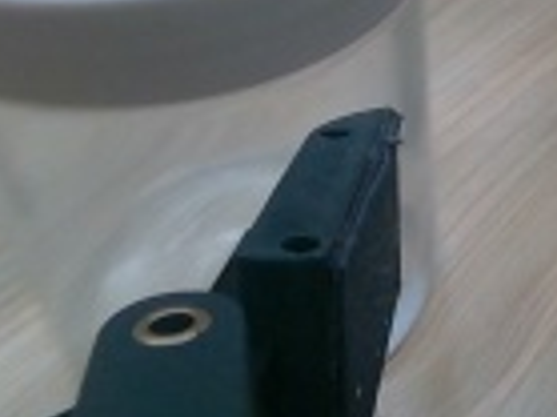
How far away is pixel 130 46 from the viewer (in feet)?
0.356

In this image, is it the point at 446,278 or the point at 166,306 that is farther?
the point at 446,278

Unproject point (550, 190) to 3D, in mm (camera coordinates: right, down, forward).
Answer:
(64, -4, 200)

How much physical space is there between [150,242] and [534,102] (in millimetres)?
124

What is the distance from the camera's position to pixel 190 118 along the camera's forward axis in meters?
0.120

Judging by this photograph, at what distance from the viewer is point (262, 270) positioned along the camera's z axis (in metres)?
0.075

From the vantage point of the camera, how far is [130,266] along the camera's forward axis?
0.146m

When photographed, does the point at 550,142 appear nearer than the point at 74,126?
No

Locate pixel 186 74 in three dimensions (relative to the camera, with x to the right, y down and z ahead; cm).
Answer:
(-1.1, -1.7, 11.2)

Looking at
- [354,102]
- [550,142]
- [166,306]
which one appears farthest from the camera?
[550,142]

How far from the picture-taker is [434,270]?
0.187 meters

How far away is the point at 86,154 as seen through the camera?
0.424ft

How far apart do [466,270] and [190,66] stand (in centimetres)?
9.7

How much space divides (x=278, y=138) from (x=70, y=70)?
3.0 centimetres

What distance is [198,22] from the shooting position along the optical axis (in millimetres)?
107

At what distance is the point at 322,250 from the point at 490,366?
0.105 meters

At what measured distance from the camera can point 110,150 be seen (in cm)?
12.8

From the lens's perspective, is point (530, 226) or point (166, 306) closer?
point (166, 306)

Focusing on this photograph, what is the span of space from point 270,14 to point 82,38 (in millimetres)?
22

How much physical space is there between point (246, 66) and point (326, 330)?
4.8 cm

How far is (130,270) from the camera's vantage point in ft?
0.482

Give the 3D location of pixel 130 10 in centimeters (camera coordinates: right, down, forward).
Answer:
(-1.7, -2.3, 10.6)

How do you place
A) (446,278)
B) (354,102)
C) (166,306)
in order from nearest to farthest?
(166,306) → (354,102) → (446,278)
